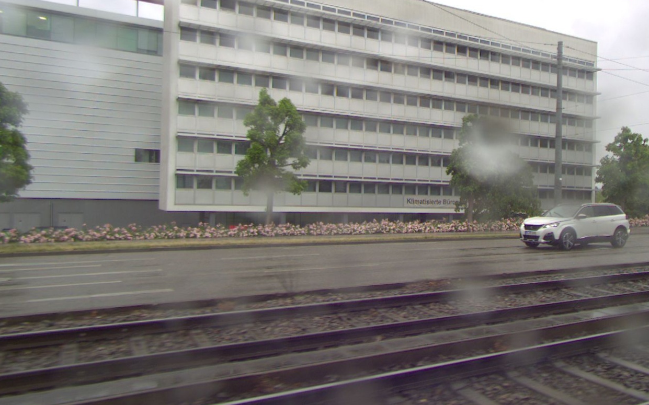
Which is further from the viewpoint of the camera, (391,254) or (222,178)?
(222,178)

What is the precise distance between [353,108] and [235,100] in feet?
41.1

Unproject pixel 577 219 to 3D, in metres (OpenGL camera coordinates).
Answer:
(9.01, -0.58, -17.50)

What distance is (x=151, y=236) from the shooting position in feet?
65.3

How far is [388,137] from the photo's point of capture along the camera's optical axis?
59397mm

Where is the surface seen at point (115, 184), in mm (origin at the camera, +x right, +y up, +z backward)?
(-24619, 2098, -64632)

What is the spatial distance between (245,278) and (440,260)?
5043mm

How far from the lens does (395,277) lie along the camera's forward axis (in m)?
9.49

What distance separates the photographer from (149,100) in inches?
2591

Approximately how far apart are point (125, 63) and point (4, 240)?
50930 mm

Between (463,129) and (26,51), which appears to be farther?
(26,51)

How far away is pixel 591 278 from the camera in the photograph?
383 inches

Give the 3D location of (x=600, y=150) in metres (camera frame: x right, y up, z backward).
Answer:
(19.20, 3.47, -33.83)

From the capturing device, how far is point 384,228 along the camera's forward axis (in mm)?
23005

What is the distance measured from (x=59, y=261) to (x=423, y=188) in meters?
51.5

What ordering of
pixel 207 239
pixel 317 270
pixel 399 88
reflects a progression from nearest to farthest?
pixel 317 270
pixel 207 239
pixel 399 88

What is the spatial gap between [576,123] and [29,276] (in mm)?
74750

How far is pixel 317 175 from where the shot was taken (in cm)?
5616

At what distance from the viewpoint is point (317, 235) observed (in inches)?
823

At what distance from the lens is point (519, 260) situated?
12519 mm

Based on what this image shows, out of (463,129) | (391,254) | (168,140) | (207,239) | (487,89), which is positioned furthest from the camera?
(487,89)

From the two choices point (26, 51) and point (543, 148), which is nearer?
point (26, 51)

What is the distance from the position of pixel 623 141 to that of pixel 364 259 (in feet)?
92.9
